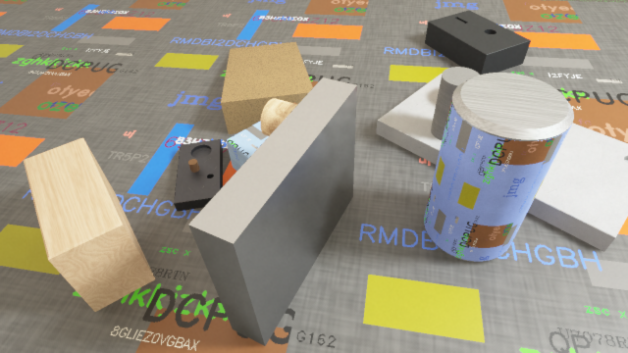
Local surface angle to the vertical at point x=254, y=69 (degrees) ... 79°
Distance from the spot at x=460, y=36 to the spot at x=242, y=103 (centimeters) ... 28.3 centimeters
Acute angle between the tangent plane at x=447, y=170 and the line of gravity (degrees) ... 0°
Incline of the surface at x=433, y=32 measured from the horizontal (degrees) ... 90°
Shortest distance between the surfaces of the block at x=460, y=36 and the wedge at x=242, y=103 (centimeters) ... 17.1 centimeters
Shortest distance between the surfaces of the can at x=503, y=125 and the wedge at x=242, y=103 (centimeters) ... 15.4 centimeters
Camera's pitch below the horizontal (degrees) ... 44°
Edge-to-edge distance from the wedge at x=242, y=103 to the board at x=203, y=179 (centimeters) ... 2.0 centimeters
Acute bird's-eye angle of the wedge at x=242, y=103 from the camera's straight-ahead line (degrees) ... 6°
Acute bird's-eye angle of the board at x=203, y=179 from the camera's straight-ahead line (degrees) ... 7°
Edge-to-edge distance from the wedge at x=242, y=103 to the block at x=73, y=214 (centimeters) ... 12.2 centimeters
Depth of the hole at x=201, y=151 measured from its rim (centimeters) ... 0.4 centimeters
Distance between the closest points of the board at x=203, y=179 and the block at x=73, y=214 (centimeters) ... 3.8 centimeters
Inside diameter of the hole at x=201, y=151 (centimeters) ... 2.0 centimeters
